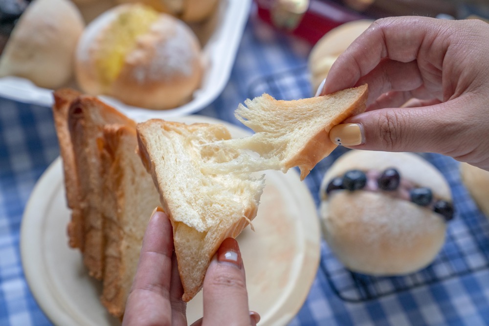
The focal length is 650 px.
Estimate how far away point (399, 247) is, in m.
0.407
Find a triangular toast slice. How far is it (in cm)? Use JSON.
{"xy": [196, 192], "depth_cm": 32.2}
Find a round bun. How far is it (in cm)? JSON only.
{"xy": [383, 216], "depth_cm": 40.9}
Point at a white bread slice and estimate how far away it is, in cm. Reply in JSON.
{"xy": [122, 212], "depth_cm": 36.1}
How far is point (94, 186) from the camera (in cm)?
37.7
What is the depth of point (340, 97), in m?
0.325
